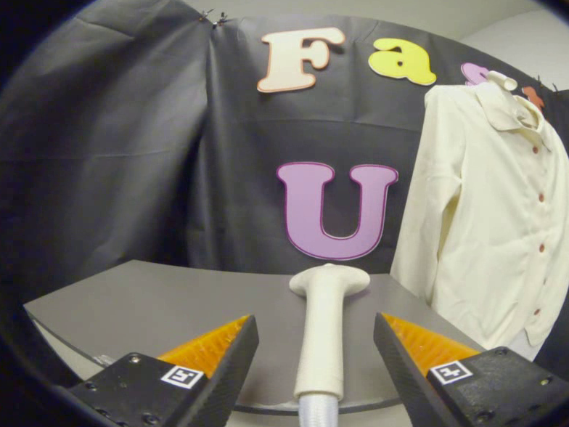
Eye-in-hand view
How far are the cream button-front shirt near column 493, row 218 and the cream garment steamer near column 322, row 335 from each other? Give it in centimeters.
28.0 centimeters

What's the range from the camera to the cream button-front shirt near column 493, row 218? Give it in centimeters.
22.9 centimeters

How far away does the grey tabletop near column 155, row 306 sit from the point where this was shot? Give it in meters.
0.249 meters

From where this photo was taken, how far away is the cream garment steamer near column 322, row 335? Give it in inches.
6.3 inches

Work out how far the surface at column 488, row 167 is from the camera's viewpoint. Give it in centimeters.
23.4 centimeters

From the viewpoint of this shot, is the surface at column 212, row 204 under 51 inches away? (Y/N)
Y

